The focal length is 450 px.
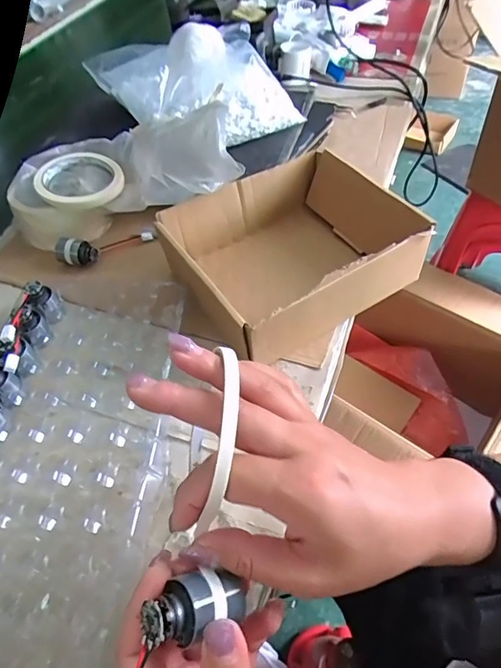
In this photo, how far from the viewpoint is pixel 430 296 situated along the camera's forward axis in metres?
1.014

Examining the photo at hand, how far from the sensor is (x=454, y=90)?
82.97 inches

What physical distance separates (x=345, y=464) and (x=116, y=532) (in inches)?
8.02

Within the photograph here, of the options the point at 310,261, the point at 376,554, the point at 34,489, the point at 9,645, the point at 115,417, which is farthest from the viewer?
the point at 310,261

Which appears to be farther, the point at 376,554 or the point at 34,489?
the point at 34,489

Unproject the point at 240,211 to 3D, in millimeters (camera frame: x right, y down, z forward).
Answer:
(-12, -136, 506)

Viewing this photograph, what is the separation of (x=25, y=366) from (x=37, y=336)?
1.30 inches

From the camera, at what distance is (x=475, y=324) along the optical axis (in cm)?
97.1

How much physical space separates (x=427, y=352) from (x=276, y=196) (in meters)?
0.720

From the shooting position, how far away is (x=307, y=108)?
61.6 cm

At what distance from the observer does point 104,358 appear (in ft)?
1.424

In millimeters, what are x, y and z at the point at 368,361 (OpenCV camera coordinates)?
(290, 67, 1117)

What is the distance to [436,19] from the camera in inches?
35.06

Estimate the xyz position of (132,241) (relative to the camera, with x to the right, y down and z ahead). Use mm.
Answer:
(-137, -107, 528)

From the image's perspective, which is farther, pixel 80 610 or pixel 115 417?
pixel 115 417

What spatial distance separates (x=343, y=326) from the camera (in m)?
0.445

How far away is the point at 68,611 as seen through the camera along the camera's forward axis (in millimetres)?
304

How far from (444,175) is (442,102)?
1.842 ft

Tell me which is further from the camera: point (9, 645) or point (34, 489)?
point (34, 489)

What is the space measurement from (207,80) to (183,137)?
0.162 m

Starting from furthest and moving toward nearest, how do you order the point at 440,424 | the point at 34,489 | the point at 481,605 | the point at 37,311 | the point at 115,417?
the point at 440,424
the point at 37,311
the point at 115,417
the point at 34,489
the point at 481,605

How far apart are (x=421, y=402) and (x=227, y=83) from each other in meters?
0.800

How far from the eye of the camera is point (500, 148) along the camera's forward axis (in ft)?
2.755
